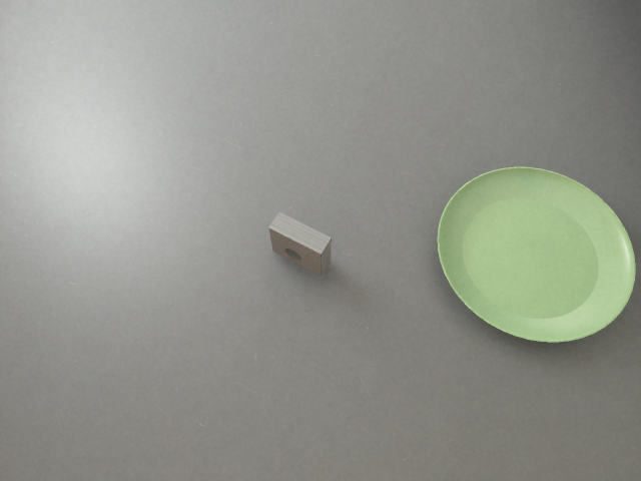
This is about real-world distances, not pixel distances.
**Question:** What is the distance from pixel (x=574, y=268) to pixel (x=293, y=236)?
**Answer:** 13 in.

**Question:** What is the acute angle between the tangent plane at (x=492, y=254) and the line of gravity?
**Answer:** 90°.

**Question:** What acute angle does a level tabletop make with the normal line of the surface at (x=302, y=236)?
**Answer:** 89°.

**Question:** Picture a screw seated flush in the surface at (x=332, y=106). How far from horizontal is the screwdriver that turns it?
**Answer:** 90°.

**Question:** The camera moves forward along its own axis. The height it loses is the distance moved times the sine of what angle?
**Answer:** 63°.

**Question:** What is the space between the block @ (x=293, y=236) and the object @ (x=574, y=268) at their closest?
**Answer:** 5 in.

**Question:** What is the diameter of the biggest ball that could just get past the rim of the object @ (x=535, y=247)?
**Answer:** 9 in.

